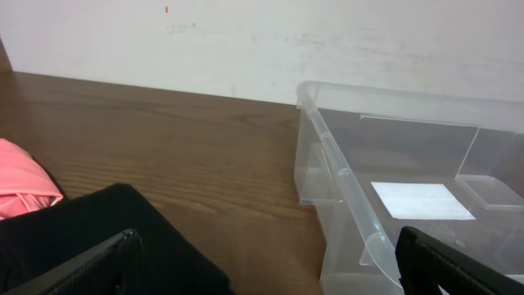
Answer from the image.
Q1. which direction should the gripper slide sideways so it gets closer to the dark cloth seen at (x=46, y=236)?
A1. left

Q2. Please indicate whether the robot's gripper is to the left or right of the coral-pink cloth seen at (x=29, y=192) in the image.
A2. right

